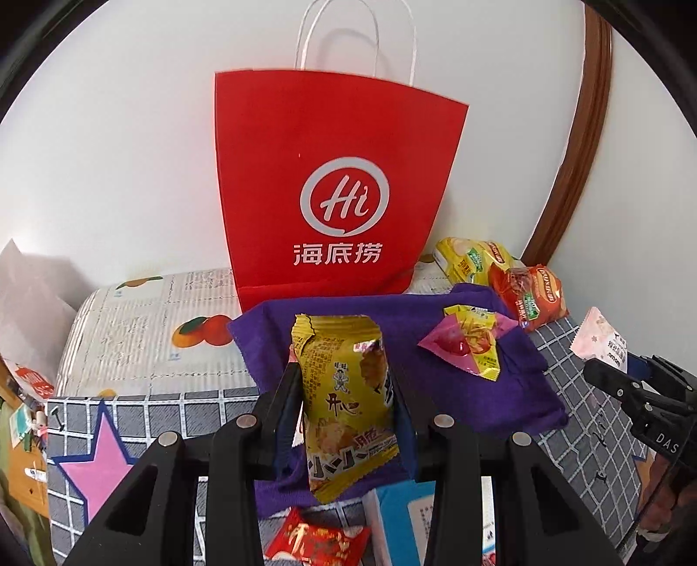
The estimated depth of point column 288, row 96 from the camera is 15.2 cm.
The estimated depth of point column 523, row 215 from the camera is 50.5 cm.
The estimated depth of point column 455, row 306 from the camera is 31.8 cm.
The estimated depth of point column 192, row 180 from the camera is 27.5 cm.
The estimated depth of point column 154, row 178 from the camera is 25.1 cm.
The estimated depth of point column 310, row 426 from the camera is 10.1 cm.
